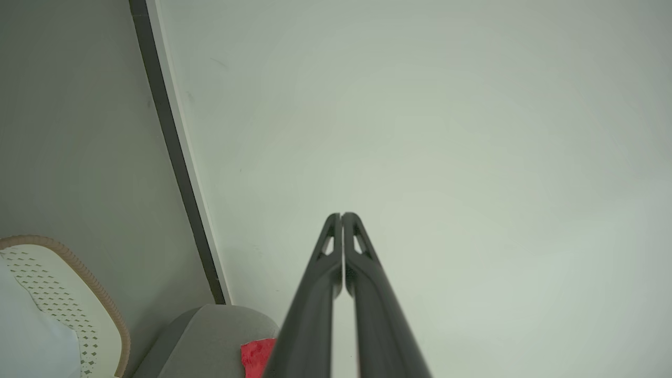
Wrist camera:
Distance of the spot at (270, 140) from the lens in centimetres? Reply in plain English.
The depth of the spot at (270, 140) is 70.0 cm.
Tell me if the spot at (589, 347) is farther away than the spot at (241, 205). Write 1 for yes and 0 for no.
1
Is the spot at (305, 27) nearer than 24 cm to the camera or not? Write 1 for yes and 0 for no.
0
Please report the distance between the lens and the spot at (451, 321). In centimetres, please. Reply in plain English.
The spot at (451, 321) sits 100.8 cm from the camera.
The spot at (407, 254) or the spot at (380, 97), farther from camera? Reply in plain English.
In this photo, of the spot at (407, 254) and the spot at (380, 97), the more distant one is the spot at (407, 254).
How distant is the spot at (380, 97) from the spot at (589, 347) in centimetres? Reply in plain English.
The distance separating the spot at (589, 347) and the spot at (380, 97) is roughly 141.5 cm.
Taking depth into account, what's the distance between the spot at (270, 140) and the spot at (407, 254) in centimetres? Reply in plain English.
The straight-line distance between the spot at (270, 140) and the spot at (407, 254) is 57.2 cm.
